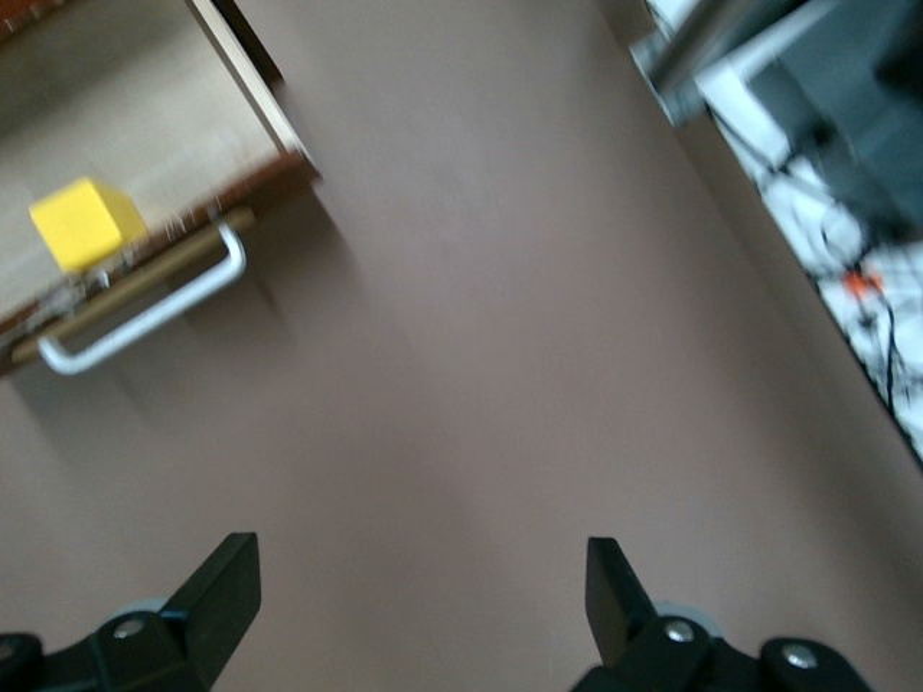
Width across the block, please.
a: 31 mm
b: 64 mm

b

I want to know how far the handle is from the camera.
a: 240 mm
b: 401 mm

b

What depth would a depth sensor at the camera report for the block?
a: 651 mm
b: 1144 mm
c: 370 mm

c

